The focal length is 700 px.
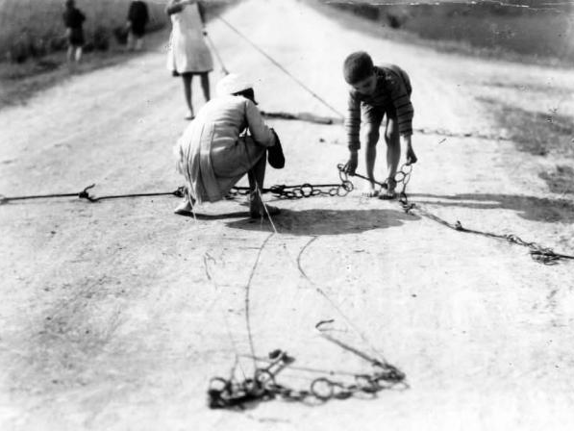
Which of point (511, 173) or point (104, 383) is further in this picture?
point (511, 173)

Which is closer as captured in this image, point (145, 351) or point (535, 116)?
point (145, 351)

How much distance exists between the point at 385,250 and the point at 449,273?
2.01 ft

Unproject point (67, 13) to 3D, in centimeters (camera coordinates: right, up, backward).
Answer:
(-525, 483, -1680)

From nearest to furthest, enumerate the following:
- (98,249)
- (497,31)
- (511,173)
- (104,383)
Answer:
(104,383) → (98,249) → (511,173) → (497,31)

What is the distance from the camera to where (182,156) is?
6.07 m

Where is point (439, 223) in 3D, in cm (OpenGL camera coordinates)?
(137, -7, -626)

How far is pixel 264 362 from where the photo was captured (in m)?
3.92

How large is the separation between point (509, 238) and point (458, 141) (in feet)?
12.7

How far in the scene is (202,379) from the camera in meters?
3.77

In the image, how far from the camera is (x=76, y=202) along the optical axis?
6.77 m

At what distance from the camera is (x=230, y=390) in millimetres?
3578

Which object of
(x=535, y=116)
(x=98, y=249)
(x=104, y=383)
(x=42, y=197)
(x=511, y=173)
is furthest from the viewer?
(x=535, y=116)

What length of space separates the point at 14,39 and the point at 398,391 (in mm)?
14403

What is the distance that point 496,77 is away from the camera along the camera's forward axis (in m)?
15.9

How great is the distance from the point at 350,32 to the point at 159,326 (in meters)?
19.9

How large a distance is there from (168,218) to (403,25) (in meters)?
18.5

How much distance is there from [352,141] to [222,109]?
4.63ft

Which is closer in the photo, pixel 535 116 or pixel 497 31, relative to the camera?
pixel 535 116

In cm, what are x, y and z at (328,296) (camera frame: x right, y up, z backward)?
(28, -55, -476)

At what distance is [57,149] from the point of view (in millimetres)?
8838

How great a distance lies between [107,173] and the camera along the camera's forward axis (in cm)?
783

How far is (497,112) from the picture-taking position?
11943 mm
